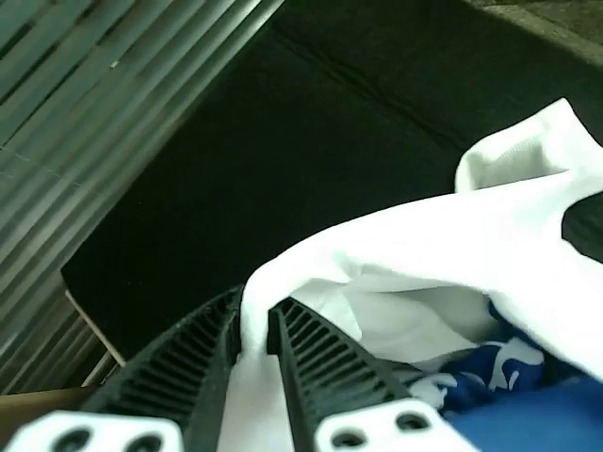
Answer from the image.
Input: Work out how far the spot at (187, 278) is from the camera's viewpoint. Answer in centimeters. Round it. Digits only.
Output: 37
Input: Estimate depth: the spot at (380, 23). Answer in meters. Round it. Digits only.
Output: 0.37
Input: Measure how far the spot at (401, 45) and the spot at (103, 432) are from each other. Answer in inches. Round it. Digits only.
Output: 14
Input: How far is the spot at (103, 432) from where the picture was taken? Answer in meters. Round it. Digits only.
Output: 0.07
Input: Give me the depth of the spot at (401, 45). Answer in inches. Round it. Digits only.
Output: 14
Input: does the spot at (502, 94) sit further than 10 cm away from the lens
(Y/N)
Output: Y
